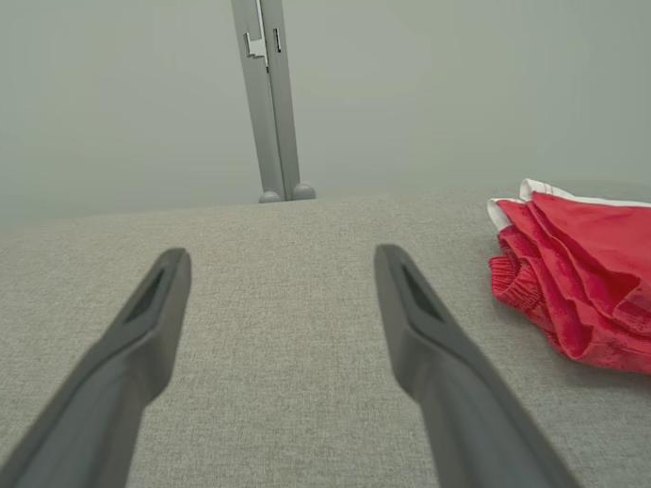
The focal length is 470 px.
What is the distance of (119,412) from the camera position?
0.222 feet

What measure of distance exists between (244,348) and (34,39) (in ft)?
2.107

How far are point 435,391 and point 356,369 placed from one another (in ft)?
0.653

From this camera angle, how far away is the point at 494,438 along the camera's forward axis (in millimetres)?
69

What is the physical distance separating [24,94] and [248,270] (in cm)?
59.0

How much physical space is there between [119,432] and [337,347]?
0.744 ft

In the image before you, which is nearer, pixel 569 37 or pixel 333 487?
pixel 333 487

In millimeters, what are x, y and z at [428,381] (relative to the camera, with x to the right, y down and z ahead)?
(17, 23, 83)

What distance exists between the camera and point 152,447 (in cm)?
23.4

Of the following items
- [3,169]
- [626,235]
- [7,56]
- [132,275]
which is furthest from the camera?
[3,169]

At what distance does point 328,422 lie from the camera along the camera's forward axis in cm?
24.6

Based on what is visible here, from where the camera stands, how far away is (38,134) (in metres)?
0.714

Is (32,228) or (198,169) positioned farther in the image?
(198,169)

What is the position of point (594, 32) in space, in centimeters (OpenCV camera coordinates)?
(37.1, -29.4, 67.3)

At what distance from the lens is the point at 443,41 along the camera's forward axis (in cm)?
67.3

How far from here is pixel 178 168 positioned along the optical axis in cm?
75.4

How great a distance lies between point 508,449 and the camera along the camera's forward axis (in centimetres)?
6.8

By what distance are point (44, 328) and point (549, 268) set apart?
330 millimetres

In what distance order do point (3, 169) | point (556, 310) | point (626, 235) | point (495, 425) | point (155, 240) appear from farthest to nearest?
point (3, 169)
point (155, 240)
point (626, 235)
point (556, 310)
point (495, 425)

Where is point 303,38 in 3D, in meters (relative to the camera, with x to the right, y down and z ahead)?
(-0.031, -0.299, 0.666)

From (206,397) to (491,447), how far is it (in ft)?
0.720

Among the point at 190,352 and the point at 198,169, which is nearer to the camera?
the point at 190,352

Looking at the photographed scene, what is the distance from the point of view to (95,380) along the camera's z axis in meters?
0.070
